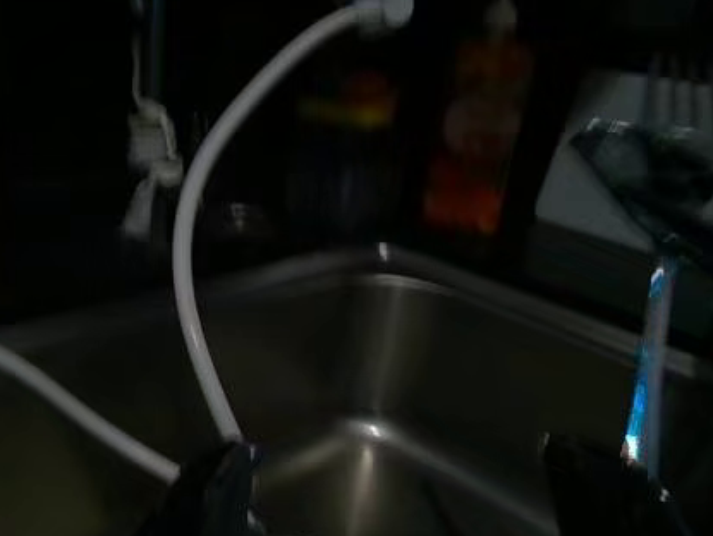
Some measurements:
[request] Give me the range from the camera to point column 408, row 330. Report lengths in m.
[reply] 0.679 m.
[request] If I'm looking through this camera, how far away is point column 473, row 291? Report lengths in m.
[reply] 0.668 m.
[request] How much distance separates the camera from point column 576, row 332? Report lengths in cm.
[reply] 61.4 cm.
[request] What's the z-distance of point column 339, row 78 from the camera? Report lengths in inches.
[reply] 26.5 in.
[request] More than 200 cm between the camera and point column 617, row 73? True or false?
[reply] False.
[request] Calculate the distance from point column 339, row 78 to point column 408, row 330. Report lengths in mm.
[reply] 249 mm.
